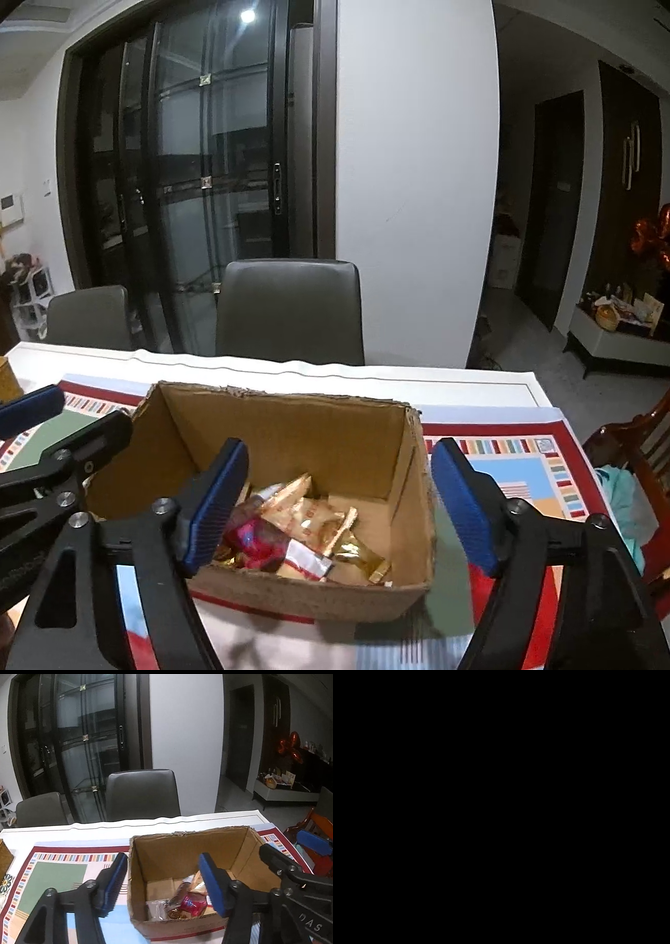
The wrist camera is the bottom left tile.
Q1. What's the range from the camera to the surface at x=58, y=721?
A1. 92.7 cm

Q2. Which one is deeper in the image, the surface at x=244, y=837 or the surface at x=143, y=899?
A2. the surface at x=244, y=837

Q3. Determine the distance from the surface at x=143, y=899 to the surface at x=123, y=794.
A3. 60.7 cm

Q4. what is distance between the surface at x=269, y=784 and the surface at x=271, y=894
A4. 227.7 cm

